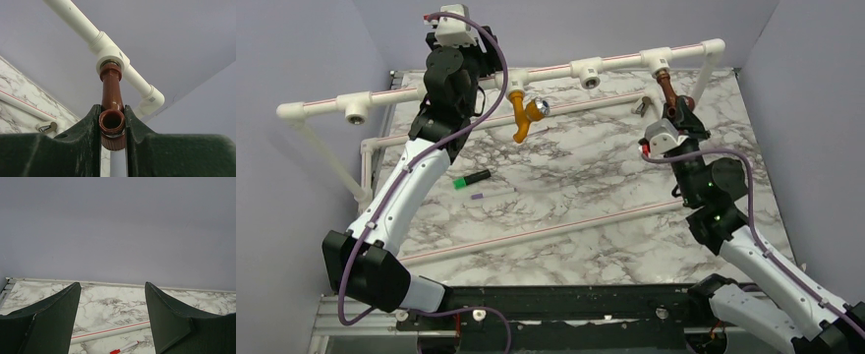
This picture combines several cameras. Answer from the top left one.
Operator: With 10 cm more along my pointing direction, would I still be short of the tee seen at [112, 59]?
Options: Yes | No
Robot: No
